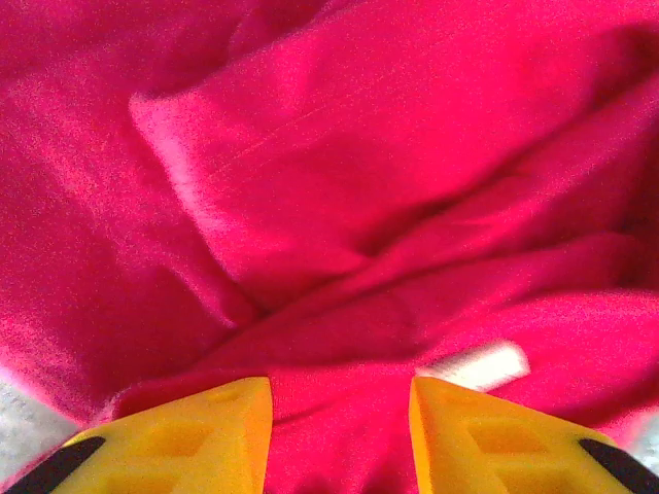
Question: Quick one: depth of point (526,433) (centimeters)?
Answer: I'd say 6.8 centimeters.

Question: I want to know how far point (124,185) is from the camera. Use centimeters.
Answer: That's 9.3 centimeters.

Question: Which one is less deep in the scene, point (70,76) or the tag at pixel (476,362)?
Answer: Going with point (70,76).

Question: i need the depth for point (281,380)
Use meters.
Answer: Approximately 0.098 meters.

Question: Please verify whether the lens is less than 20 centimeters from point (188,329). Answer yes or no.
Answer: Yes.

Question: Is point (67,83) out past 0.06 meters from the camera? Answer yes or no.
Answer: Yes.

